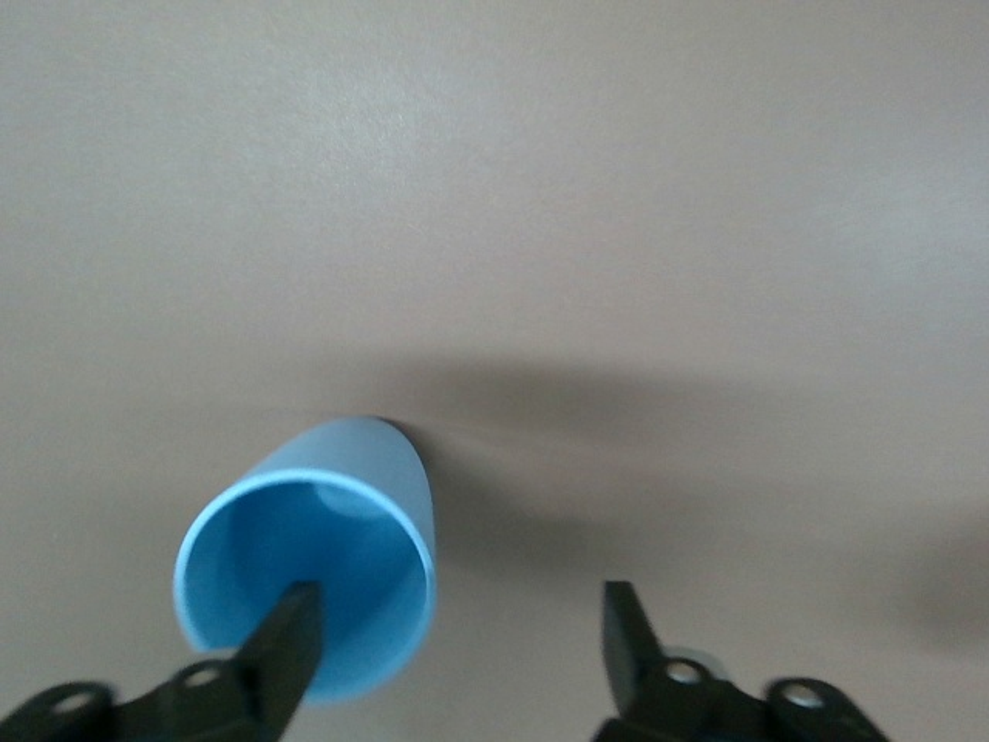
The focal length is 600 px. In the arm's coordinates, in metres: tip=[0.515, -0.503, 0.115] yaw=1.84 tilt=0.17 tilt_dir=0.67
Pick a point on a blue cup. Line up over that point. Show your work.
Blue cup: pixel (334, 510)
Going straight down, the gripper lands at: (460, 455)
Offset right in the picture ~ -0.057 m
Offset up in the picture ~ -0.021 m
Picture right, in the arm's axes = (cos(yaw), sin(yaw)) = (cos(1.84), sin(1.84)) = (-0.266, 0.964)
Picture up, in the arm's axes = (-sin(yaw), cos(yaw)) = (-0.964, -0.266)
Move = offset right * picture right + offset up * picture up = -0.057 * (-0.266, 0.964) + (-0.021) * (-0.964, -0.266) = (0.035, -0.049) m
Target = tip + move = (0.515, -0.503) + (0.035, -0.049) = (0.550, -0.552) m
Length of the move = sqrt(0.035**2 + (-0.049)**2) = 0.060 m
Lined up to begin with (within 0.02 m)? 0.060 >= 0.02, so no
